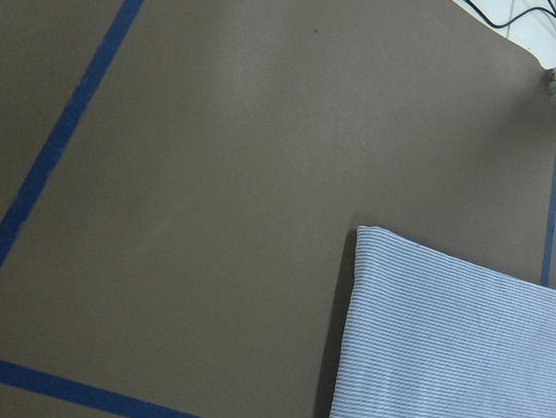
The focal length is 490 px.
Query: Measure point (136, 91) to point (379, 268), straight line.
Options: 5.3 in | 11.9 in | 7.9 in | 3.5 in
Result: 7.9 in
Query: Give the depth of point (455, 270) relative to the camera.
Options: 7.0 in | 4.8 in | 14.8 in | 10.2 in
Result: 14.8 in
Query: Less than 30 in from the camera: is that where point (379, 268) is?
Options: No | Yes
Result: Yes
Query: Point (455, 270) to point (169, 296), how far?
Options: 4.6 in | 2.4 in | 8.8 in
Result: 8.8 in
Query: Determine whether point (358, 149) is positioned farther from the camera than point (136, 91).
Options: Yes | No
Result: Yes
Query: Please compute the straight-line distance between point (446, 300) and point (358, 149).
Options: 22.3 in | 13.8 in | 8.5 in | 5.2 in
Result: 5.2 in
